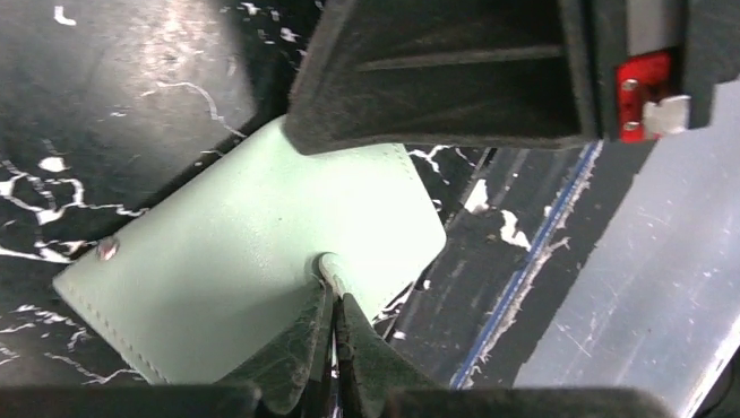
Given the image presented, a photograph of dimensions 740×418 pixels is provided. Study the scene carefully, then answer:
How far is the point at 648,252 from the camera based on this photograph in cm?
34.7

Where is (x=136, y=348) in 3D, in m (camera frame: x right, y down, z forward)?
(-0.066, 0.039, 0.131)

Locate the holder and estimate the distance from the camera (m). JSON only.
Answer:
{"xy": [232, 268], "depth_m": 0.143}

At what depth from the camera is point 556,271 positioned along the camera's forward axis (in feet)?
0.922

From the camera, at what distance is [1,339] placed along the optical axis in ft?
0.407

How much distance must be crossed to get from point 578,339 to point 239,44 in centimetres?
29.4

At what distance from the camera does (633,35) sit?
8.3 centimetres

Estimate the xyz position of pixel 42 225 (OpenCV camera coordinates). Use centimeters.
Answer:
(-8.6, 0.4, 12.2)

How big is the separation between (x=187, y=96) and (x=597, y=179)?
0.222 metres

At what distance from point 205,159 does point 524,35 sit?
92mm

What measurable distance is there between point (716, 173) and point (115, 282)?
400 millimetres

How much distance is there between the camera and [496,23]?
0.331 feet

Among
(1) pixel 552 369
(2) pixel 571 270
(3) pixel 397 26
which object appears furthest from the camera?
(1) pixel 552 369

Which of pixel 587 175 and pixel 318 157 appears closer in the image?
pixel 318 157

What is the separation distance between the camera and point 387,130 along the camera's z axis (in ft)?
0.428

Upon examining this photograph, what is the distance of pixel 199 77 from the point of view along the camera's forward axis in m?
0.134

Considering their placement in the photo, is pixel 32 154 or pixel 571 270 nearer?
pixel 32 154

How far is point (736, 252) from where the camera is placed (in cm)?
46.0
